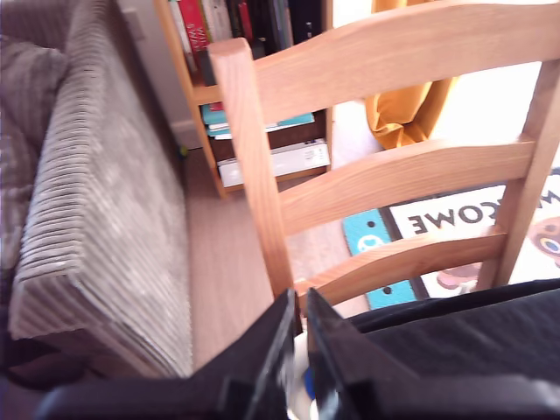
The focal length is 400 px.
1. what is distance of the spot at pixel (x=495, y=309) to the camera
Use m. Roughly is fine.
Roughly 0.41 m.
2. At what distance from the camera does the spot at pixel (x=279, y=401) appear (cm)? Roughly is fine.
Roughly 10 cm.
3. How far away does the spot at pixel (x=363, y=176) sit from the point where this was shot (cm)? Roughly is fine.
Roughly 44 cm.
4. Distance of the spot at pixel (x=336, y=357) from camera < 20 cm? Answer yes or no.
Yes.
